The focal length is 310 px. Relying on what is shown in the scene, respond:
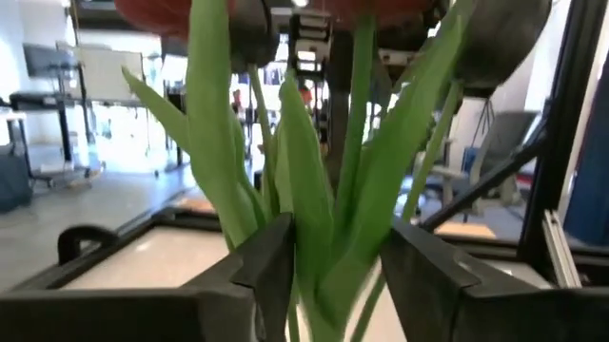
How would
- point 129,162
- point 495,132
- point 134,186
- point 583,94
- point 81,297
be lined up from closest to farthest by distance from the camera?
point 81,297
point 583,94
point 495,132
point 134,186
point 129,162

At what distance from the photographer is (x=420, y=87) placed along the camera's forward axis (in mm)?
91

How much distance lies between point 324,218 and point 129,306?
0.069 meters

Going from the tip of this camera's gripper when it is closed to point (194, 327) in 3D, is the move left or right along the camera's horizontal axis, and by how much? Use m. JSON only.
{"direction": "left", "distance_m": 0.024}

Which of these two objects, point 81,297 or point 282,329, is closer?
point 81,297

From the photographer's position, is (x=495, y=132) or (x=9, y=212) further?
(x=9, y=212)

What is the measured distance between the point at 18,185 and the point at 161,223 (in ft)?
9.538

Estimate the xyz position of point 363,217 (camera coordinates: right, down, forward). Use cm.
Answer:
(1.7, 1.3, 9.4)

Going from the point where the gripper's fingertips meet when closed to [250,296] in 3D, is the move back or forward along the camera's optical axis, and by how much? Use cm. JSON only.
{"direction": "back", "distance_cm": 5.3}

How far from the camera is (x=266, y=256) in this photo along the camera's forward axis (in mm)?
72

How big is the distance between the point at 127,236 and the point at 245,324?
59.2 cm

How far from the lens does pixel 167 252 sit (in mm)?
534

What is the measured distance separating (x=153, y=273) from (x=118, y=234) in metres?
0.130

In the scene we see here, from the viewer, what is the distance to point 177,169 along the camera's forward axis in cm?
412.7

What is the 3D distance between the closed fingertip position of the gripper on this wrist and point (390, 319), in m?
0.356

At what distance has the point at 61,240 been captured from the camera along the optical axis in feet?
1.629

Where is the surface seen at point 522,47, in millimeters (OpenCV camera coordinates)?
(76, -45, 108)

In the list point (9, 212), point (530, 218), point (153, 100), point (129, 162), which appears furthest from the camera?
point (129, 162)

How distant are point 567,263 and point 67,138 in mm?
4377

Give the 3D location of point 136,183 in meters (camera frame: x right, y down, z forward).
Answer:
(-1.928, 0.107, 3.451)

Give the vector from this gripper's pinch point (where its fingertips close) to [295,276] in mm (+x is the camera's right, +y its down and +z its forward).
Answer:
(-14, 16, -4)

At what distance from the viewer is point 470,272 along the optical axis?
0.209 ft

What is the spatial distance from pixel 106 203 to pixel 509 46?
3.361m

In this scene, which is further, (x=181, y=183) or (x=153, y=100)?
(x=181, y=183)

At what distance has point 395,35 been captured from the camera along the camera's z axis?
0.859 ft

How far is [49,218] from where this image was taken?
8.003 ft

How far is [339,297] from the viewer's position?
103mm
